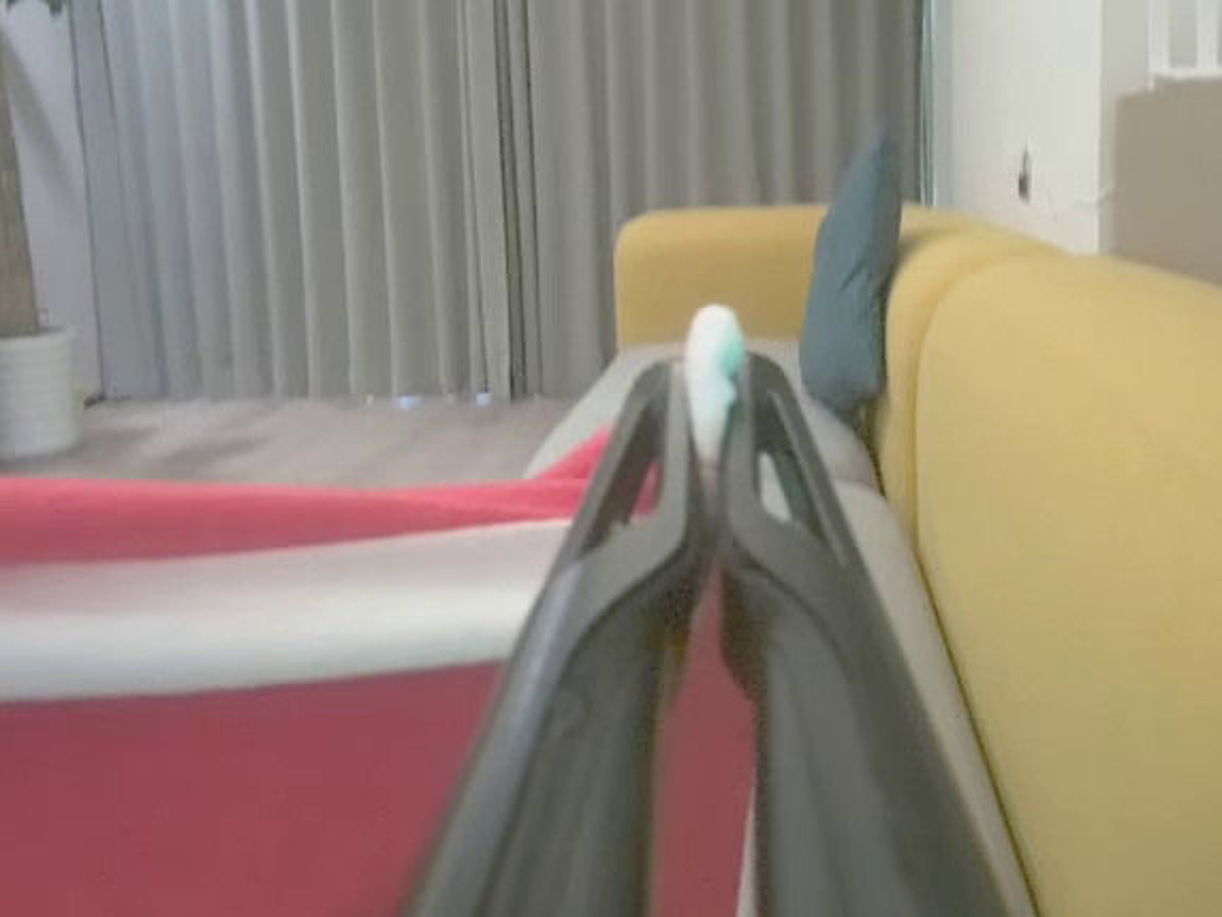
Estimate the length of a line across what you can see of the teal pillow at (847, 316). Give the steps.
Physical size ≈ 45.7 cm
Edge pixels: (838, 414), (864, 145)
Apparent size = √((864 - 838)² + (414 - 145)²) = 270 px
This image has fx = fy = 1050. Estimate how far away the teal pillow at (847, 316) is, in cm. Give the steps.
Distance from the camera = focal length · physical size / apparent size = 1050 · 45.7 / 270 = 177.7 cm
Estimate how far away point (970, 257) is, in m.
1.56
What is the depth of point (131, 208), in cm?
374.5
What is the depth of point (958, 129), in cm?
293.0
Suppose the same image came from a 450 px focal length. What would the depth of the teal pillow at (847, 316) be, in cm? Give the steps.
Distance from the camera = focal length · physical size / apparent size = 450 · 45.7 / 270 = 76.2 cm
